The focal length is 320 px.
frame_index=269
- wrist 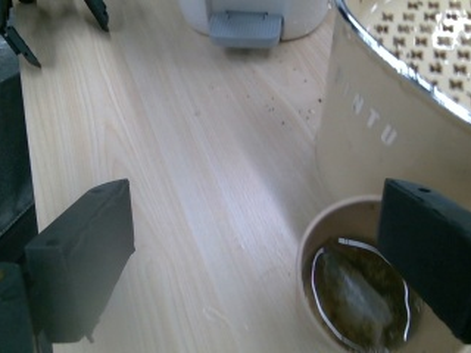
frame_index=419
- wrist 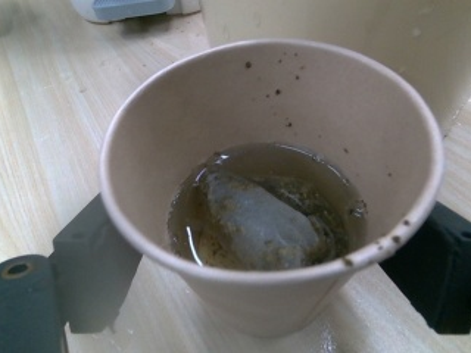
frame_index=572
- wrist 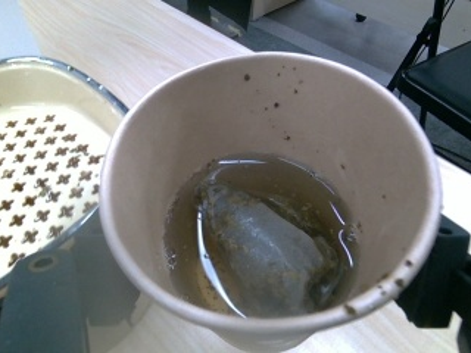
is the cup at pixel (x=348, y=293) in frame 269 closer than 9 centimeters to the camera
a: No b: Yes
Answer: a: No
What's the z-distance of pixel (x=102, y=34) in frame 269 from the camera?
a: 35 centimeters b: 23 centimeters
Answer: a: 35 centimeters
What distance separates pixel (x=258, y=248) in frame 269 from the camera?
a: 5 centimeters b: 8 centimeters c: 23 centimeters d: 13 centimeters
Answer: c: 23 centimeters
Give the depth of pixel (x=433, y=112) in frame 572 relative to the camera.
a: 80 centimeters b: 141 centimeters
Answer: a: 80 centimeters
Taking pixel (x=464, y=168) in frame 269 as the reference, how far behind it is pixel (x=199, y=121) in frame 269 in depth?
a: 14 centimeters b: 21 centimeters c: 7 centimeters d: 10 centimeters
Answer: a: 14 centimeters
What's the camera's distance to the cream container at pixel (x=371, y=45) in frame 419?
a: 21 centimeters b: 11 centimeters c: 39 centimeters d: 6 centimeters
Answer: b: 11 centimeters
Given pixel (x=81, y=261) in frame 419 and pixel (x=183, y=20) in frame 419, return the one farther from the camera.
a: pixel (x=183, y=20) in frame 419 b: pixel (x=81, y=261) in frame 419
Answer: a: pixel (x=183, y=20) in frame 419
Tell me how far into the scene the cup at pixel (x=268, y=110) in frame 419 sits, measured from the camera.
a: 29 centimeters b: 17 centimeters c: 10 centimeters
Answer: c: 10 centimeters
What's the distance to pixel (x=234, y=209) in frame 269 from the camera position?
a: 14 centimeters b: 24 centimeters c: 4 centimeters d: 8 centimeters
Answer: b: 24 centimeters
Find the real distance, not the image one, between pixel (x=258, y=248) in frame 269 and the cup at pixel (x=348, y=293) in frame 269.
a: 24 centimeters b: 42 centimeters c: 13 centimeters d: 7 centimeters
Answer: d: 7 centimeters
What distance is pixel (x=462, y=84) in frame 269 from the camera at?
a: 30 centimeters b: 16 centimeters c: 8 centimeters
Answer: b: 16 centimeters
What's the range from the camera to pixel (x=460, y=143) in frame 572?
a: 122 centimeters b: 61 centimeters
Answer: a: 122 centimeters
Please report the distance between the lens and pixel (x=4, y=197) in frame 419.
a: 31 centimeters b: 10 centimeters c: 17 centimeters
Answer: c: 17 centimeters
